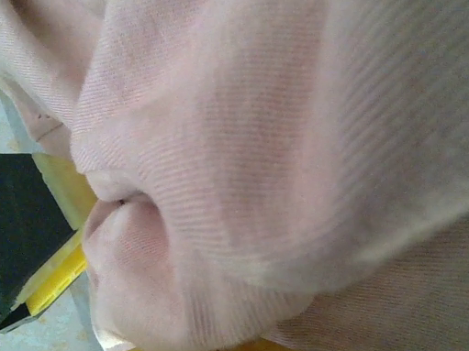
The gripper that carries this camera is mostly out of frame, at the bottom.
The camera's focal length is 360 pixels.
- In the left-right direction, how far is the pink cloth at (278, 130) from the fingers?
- Right by 0.4 inches.
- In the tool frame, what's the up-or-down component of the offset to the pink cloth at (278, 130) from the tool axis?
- Up by 2.3 inches.
